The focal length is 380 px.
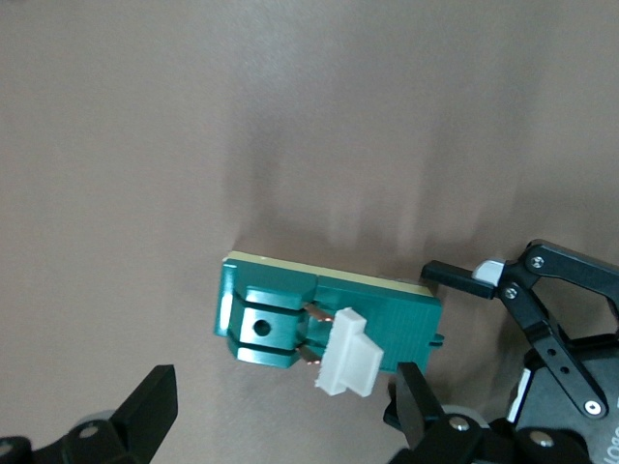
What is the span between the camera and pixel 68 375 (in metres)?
0.241

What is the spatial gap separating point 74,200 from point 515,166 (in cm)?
25.3

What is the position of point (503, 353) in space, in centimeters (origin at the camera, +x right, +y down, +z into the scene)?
(11.7, 7.3, 22.7)

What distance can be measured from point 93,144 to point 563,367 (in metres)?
0.261

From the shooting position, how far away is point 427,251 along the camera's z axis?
0.216 meters

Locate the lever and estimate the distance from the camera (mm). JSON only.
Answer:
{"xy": [348, 365], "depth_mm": 162}

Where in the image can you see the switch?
(329, 325)

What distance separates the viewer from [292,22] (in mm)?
195

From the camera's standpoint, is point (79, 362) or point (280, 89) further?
point (79, 362)

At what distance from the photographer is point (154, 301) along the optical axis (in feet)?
0.749

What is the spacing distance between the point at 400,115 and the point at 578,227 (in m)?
0.120

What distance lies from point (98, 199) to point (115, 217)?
14mm

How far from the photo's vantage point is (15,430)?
250 millimetres

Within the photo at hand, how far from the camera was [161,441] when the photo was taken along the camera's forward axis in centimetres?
13.3

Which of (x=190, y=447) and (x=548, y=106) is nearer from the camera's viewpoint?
(x=548, y=106)

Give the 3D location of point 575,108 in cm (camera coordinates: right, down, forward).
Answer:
(14.1, -6.7, 19.8)

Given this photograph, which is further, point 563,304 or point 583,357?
point 563,304

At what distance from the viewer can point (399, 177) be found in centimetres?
20.8

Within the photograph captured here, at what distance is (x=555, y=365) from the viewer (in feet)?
0.516
